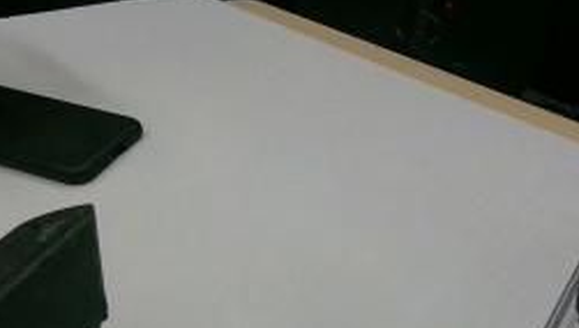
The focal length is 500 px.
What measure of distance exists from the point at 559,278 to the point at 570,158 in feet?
0.50

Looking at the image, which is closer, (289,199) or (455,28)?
(289,199)

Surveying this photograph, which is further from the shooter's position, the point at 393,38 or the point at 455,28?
the point at 455,28

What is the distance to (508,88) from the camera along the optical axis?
177.1cm

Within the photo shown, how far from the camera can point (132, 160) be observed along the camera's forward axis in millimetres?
332

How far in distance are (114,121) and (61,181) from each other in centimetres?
6.5

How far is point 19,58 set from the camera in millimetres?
446

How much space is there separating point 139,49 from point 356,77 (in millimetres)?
210

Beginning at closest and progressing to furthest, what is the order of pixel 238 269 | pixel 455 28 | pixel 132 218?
pixel 238 269 → pixel 132 218 → pixel 455 28

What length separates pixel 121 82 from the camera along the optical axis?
1.406 feet

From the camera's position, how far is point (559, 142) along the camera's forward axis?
40.8 cm

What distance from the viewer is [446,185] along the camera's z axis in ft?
1.11

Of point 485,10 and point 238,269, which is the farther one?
point 485,10

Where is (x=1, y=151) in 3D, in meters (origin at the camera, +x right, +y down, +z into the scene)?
(-0.177, -0.008, 0.310)

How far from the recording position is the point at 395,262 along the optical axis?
27.2 centimetres

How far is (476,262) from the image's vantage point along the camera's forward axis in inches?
10.93

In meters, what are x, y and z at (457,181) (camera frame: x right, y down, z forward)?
(0.117, 0.012, 0.346)

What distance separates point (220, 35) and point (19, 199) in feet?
1.02

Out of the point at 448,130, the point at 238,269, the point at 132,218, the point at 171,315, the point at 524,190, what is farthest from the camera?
the point at 448,130

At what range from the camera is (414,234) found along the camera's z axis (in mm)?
294

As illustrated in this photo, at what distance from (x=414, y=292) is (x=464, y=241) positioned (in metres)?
0.06

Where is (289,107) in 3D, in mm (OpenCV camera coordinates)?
(0, -46, 418)

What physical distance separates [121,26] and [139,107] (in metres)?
0.18
